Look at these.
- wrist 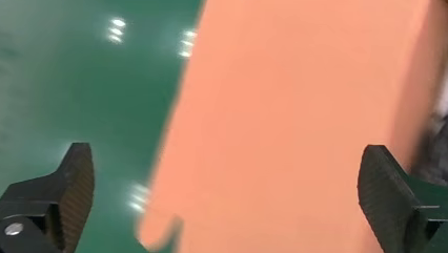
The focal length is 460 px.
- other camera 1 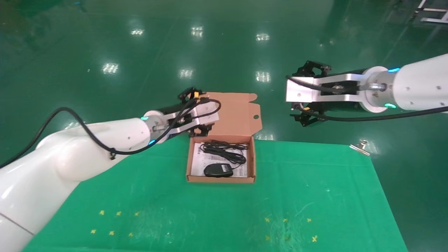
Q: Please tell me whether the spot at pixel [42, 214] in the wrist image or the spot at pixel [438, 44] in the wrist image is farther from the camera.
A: the spot at pixel [438, 44] in the wrist image
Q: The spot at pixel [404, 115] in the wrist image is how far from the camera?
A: roughly 31.5 cm
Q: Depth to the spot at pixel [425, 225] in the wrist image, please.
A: roughly 11.8 cm
